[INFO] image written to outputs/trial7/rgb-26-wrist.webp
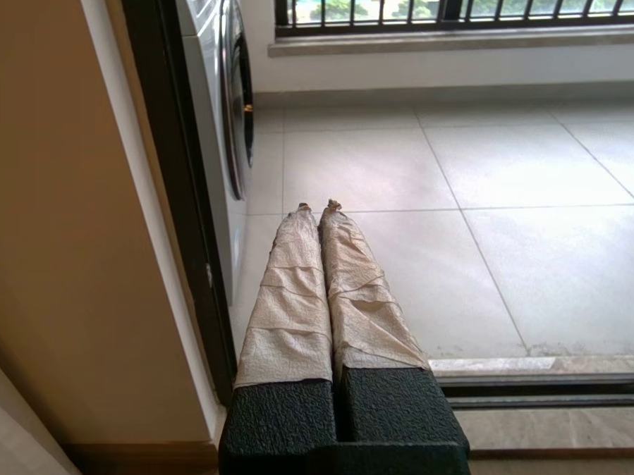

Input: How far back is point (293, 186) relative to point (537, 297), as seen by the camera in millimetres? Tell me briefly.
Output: About 410 mm further away.
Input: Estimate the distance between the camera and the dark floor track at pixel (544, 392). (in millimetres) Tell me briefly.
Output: About 1047 mm from the camera.
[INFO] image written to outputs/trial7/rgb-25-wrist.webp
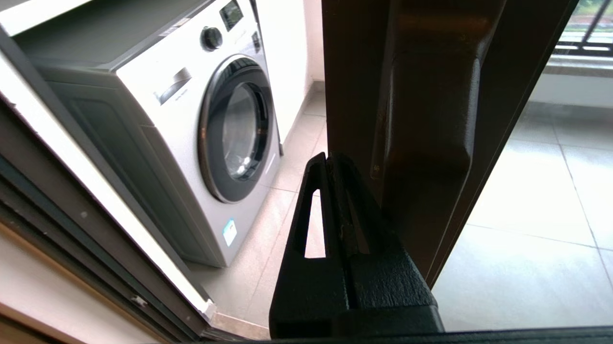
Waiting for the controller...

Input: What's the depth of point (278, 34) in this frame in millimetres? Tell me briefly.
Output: 1314 mm from the camera.
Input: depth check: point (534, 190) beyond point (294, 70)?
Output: no
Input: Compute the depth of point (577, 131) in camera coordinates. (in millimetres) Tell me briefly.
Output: Roughly 1476 mm from the viewpoint.
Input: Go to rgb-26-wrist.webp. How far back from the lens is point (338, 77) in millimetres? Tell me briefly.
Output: Around 2126 mm.
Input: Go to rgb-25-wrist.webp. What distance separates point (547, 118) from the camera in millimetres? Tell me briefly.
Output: 1556 mm from the camera.
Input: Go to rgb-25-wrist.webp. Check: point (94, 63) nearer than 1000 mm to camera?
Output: yes
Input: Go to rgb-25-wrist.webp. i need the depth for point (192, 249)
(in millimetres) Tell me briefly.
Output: About 1134 mm.
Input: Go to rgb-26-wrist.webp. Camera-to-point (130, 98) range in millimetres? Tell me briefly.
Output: Around 504 mm.
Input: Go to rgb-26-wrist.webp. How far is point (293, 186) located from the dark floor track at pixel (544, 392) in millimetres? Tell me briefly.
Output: Close to 1025 mm.
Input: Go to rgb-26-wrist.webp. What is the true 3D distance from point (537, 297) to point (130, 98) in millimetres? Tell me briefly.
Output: Somewhere around 1162 mm.
